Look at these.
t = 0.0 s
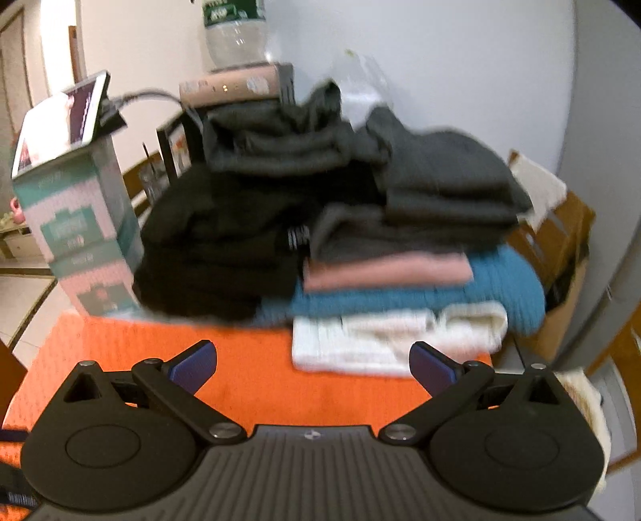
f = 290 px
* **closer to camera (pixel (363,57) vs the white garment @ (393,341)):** white garment @ (393,341)
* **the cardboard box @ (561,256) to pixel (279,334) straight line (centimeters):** 76
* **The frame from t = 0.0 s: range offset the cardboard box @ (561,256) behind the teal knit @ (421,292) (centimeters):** 26
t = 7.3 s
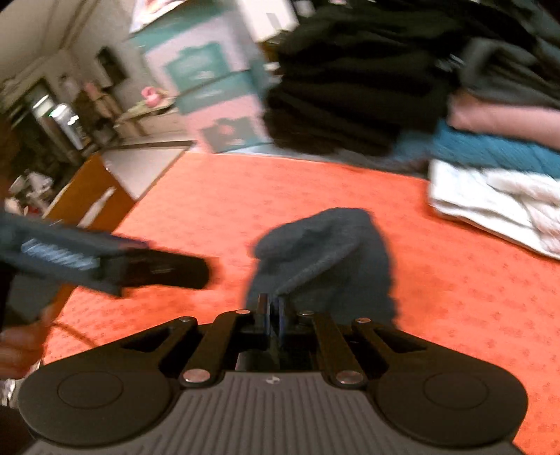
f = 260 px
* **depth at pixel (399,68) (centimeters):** 19
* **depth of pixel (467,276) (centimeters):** 21
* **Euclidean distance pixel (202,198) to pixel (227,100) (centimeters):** 18
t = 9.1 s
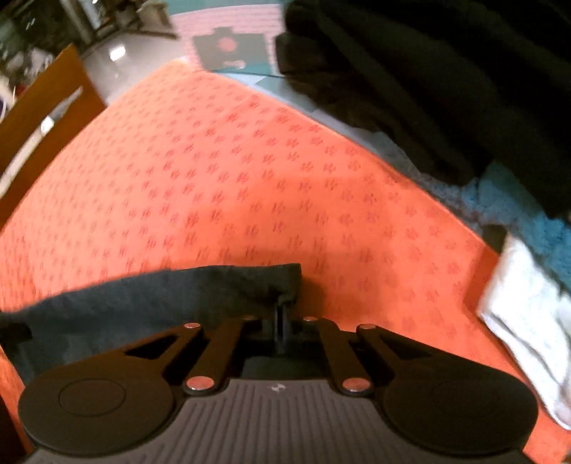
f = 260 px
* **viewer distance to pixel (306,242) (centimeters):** 20
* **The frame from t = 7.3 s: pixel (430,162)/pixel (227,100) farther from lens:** pixel (227,100)
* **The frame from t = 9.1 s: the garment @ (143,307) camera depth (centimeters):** 17
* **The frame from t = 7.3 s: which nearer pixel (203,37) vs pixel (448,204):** pixel (448,204)
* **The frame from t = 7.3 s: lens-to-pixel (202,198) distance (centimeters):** 42
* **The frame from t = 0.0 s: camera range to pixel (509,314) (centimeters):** 33
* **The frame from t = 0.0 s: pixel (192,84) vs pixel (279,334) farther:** pixel (192,84)
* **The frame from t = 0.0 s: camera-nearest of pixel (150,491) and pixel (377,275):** pixel (150,491)
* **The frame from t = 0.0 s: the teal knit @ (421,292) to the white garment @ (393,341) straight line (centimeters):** 7
